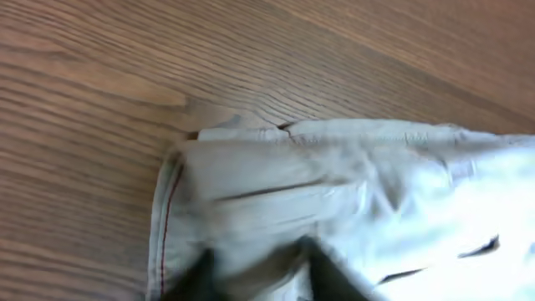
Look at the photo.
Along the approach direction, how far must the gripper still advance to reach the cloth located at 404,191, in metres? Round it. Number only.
0.10
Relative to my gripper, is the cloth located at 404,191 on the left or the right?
right
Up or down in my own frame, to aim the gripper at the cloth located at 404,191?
down
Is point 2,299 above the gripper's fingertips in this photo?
no
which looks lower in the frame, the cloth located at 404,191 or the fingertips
the fingertips
